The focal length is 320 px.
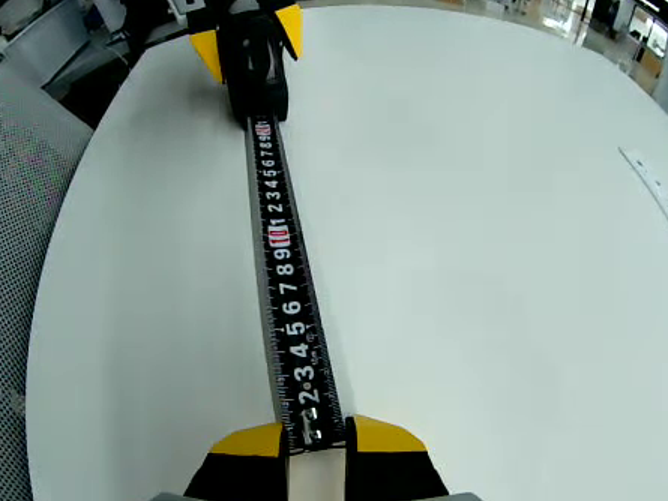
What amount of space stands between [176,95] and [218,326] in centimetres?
25.1

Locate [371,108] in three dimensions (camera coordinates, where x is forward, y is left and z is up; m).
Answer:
(0.232, -0.030, 0.112)

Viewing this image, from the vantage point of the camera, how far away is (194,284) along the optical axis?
158mm

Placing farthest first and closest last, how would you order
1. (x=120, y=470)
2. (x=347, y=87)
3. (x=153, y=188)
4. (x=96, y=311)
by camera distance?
1. (x=347, y=87)
2. (x=153, y=188)
3. (x=96, y=311)
4. (x=120, y=470)

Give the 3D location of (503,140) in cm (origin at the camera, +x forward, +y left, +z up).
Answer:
(21.6, -13.5, 8.8)

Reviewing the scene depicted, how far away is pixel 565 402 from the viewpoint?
11.8cm

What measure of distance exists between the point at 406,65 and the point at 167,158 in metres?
0.24

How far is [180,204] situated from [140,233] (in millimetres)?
33

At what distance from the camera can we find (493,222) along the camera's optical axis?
0.574 feet

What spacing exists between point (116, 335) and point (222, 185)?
11.4 cm

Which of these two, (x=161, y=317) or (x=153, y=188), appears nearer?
(x=161, y=317)

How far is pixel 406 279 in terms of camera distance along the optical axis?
0.16 meters

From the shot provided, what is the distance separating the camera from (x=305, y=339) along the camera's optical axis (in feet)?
0.43

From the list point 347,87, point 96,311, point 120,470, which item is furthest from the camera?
point 347,87

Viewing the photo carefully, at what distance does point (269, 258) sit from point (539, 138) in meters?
0.24

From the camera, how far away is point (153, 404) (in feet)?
0.41

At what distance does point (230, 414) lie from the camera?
12.4cm

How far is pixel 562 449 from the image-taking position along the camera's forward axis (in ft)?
0.35

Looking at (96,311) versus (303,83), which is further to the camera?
(303,83)

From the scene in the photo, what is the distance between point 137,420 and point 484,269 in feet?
0.65

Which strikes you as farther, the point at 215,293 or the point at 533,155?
the point at 533,155

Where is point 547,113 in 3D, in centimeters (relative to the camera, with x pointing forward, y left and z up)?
(24.4, -21.4, 13.9)

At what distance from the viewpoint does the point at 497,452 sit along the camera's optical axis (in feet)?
0.36
